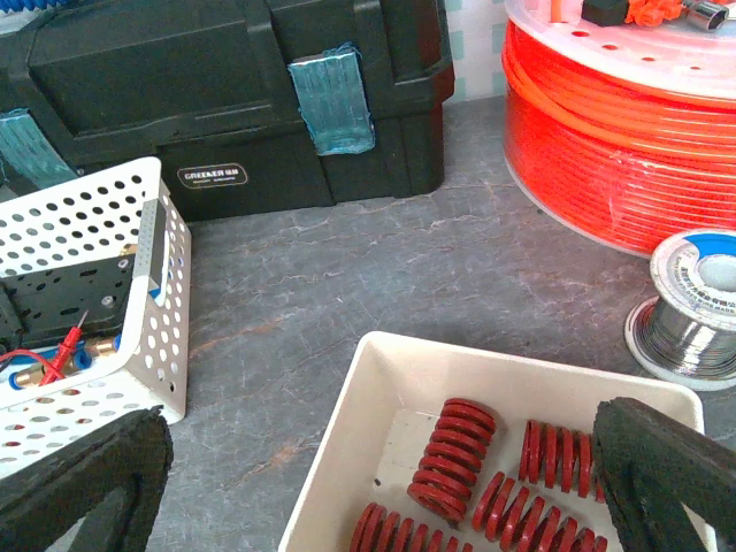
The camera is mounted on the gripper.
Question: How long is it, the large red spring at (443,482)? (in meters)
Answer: 0.055

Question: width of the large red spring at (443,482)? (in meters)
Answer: 0.027

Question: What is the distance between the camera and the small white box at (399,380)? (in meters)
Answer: 0.240

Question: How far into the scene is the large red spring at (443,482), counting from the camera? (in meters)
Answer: 0.206

